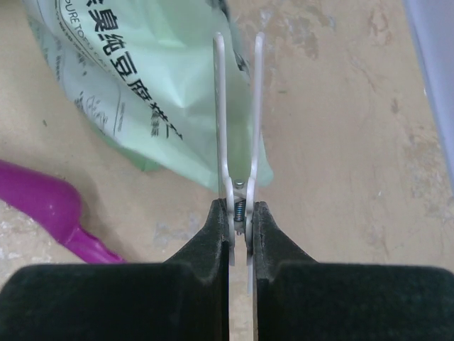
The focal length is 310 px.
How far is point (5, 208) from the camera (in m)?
0.308
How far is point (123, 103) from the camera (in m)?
0.172
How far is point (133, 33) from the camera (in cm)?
13.6
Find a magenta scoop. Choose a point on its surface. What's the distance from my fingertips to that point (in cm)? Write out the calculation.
Where the fingertips would meet: pixel (242, 207), depth ≈ 15.0 cm
Magenta scoop: pixel (42, 195), depth ≈ 27.3 cm
Forward = object depth - fingertip depth = 27.3 - 15.0 = 12.3 cm
Right of the fingertips ≈ -18.0 cm
Down from the fingertips ≈ 0.3 cm
Total distance = sqrt(forward^2 + right^2 + down^2) = sqrt(12.3^2 + (-18.0)^2 + 0.3^2) = 21.8 cm
